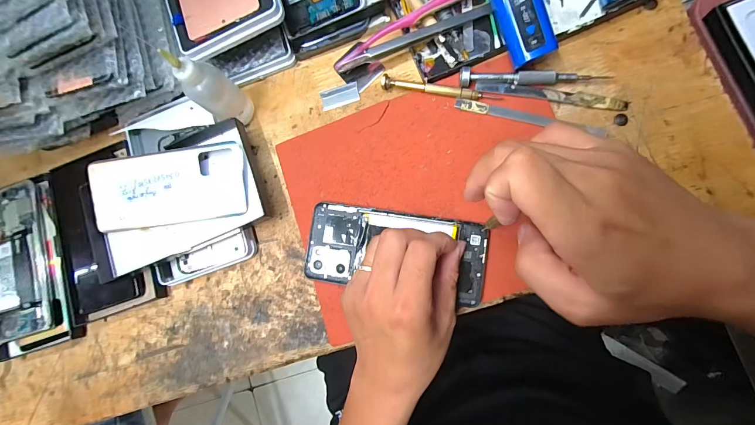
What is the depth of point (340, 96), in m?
0.336
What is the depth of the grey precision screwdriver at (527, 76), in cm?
29.9
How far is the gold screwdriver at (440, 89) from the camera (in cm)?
31.4
